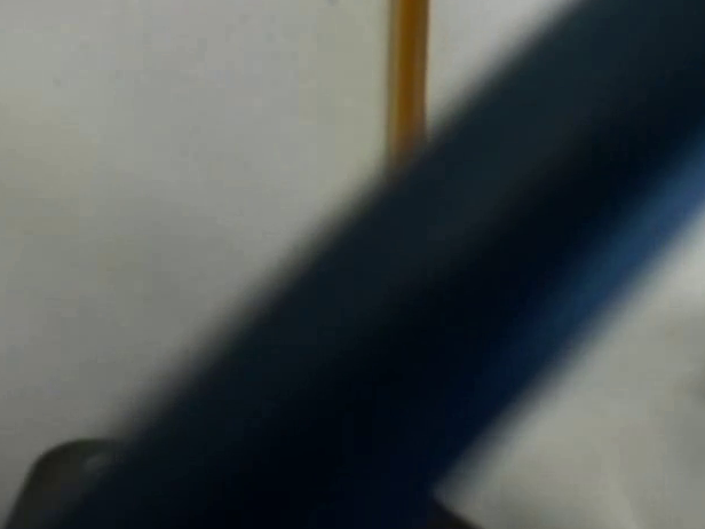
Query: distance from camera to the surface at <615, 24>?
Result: 14.5 centimeters from the camera.
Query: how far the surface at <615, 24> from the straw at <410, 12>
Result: Roughly 3.6 centimeters in a straight line.
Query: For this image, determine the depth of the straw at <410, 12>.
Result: I'd say 14.9 centimeters.
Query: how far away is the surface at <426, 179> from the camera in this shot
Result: Roughly 15.5 centimeters from the viewpoint.
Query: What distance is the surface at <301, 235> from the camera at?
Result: Around 16.2 centimeters.
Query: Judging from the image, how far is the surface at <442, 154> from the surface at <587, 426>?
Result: Approximately 6.5 centimeters.
